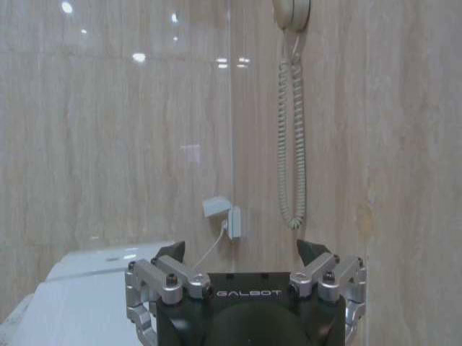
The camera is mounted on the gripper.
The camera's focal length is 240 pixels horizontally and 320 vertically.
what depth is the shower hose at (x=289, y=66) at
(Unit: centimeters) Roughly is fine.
44 centimeters
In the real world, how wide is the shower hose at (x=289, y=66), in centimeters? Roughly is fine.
5 centimeters
